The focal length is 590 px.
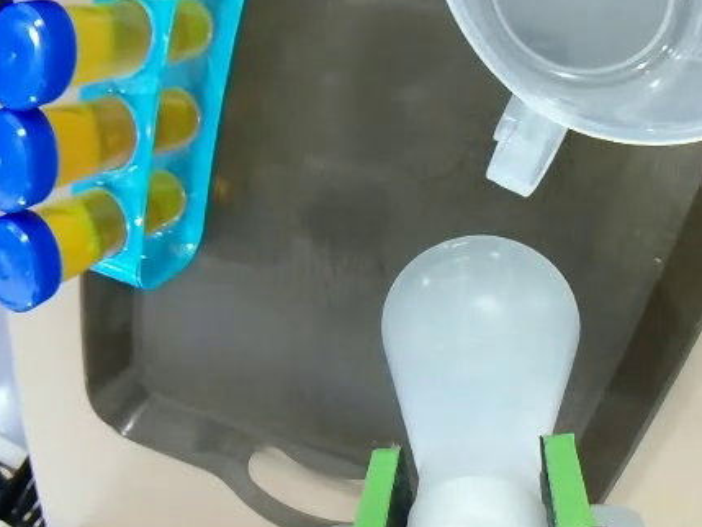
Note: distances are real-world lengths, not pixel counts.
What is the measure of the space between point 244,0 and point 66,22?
10.1cm

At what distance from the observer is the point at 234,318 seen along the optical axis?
303 millimetres

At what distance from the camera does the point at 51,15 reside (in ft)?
0.491

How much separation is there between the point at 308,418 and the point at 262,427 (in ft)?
0.101

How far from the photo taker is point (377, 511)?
12.3 cm

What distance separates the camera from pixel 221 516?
14.73 inches

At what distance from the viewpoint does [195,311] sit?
30.7cm

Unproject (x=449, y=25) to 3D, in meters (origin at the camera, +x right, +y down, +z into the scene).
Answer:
(0.037, -0.097, 0.226)

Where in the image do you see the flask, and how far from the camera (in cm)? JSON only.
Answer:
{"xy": [481, 355], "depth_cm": 17.7}

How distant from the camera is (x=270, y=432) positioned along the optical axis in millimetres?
326

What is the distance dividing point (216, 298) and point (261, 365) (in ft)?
0.140

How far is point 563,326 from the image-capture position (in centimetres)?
20.3

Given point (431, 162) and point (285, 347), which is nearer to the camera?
point (431, 162)

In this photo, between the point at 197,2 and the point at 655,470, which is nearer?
the point at 197,2

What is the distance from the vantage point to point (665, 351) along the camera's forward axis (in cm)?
23.6

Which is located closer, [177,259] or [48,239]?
[48,239]

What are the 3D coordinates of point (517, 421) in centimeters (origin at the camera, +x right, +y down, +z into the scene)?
(4.5, 4.2, 15.1)

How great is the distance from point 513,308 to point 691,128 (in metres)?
0.093
